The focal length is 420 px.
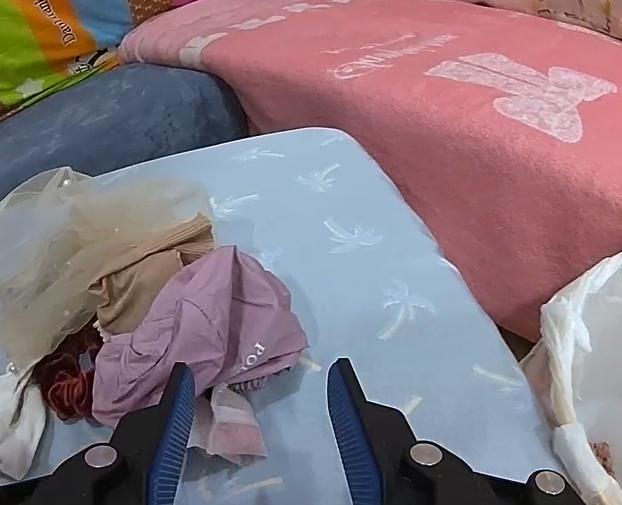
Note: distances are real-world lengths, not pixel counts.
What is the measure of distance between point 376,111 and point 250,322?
0.36 meters

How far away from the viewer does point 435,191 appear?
472 mm

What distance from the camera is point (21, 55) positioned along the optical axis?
715 millimetres

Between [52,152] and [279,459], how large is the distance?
61.8cm

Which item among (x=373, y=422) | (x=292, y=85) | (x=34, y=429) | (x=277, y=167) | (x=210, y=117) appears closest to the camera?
(x=373, y=422)

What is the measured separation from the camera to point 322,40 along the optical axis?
64.2 centimetres

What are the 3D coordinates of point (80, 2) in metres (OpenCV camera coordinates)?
(-0.512, -0.596, 0.758)

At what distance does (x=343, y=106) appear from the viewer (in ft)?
1.69

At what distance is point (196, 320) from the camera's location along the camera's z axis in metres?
0.18

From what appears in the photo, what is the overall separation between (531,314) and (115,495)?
0.46 m

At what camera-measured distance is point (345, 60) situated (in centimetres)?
54.3

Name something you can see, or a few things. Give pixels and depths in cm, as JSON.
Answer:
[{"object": "pink blanket", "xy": [533, 135], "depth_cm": 37.4}, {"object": "pink scrap", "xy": [234, 427], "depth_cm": 19.6}]

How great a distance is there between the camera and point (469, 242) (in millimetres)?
462

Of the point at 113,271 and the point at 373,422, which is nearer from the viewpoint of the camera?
the point at 373,422

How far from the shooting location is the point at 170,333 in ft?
0.63

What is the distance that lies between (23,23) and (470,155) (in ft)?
3.02

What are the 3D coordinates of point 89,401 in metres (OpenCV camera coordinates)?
(-0.131, 0.089, 0.218)

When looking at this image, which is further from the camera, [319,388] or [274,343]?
[319,388]
